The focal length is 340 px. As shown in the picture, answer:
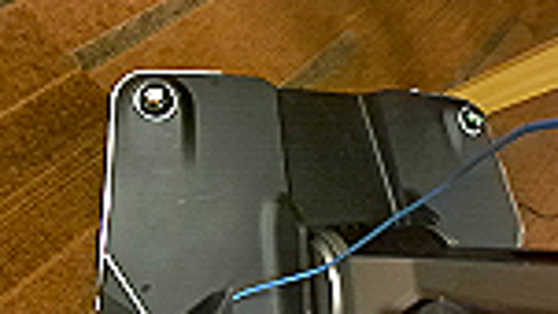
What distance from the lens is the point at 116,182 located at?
39.3 cm

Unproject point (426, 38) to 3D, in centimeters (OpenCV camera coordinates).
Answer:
(47.9, -38.4, 109.1)

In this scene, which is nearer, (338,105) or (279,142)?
(279,142)

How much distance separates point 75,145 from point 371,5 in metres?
0.901

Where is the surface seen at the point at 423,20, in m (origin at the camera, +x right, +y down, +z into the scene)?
(0.473, -0.449, 1.105)

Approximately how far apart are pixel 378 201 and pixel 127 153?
0.370 metres

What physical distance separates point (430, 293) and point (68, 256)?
0.638 m

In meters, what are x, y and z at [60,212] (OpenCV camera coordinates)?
(-0.417, 0.106, 0.641)

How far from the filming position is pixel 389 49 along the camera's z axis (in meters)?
1.021

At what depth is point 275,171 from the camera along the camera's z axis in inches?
17.67

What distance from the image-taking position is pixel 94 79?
71.8cm

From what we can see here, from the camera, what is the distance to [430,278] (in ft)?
0.855

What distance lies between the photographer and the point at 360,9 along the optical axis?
102.0cm

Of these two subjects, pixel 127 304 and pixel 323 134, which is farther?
pixel 323 134

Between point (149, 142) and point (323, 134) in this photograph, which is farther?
point (323, 134)

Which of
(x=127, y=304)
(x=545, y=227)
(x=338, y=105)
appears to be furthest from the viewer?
(x=545, y=227)

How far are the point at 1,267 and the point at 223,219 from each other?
0.483 meters

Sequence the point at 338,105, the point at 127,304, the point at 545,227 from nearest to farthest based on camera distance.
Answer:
the point at 127,304
the point at 338,105
the point at 545,227

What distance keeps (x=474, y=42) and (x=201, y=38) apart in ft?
3.072

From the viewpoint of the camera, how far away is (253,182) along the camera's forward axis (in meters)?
0.435

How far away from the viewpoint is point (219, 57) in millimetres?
821

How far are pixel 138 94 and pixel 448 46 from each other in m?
1.057

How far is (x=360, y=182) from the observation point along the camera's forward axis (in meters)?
0.530
